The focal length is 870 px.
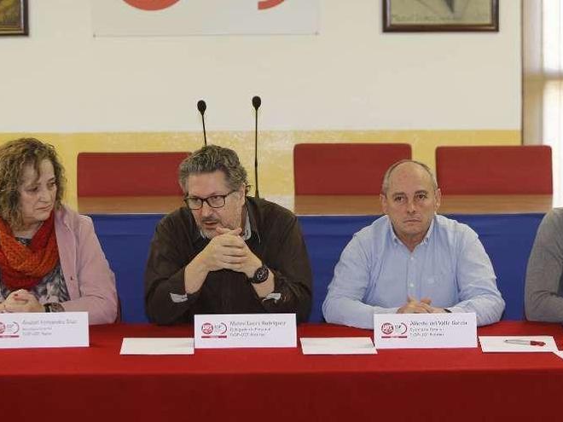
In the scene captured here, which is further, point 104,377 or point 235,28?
point 235,28

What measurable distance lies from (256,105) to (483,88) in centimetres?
259

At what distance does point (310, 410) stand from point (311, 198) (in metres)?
2.50

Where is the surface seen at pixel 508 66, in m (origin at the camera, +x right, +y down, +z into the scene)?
(1.58, -1.01, 6.00)

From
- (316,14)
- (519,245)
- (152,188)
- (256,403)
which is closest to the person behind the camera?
(256,403)

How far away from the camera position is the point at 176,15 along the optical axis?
6.00 meters

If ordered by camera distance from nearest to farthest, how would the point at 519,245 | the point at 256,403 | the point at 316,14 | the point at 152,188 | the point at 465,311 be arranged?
the point at 256,403
the point at 465,311
the point at 519,245
the point at 152,188
the point at 316,14

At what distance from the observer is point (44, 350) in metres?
1.99

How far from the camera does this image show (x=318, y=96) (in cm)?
607

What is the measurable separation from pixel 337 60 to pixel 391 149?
69.7 inches

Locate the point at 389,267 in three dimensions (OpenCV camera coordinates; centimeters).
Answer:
(32, 17, 256)

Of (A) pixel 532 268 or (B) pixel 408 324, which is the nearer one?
(B) pixel 408 324

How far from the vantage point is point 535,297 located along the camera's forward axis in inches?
94.3

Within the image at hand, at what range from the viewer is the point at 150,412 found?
5.76ft

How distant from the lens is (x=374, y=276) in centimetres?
256

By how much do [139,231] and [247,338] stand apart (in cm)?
157

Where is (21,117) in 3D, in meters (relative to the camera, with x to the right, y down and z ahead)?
(-1.82, -0.66, 6.20)

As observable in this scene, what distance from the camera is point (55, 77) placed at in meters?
6.15

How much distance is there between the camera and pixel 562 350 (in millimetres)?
1908

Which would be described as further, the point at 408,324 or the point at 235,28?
the point at 235,28

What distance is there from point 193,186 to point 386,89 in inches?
152

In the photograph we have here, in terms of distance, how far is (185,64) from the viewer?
19.9 ft

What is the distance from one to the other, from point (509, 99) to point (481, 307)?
4.01m
